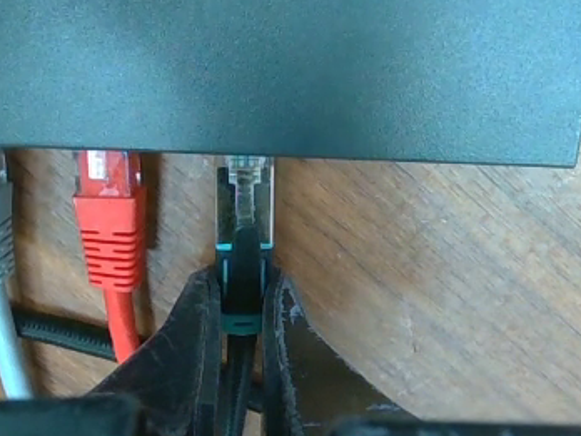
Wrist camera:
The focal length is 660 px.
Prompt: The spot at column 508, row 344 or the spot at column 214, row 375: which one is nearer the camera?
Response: the spot at column 214, row 375

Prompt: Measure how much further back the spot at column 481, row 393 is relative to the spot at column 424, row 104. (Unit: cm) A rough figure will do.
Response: 5 centimeters

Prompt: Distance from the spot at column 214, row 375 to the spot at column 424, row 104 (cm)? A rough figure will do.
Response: 6 centimeters

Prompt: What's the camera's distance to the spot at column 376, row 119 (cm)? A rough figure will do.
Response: 11 centimeters

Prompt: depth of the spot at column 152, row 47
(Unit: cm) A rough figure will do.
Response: 11 centimeters

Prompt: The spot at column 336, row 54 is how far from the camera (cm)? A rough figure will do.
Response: 11 centimeters

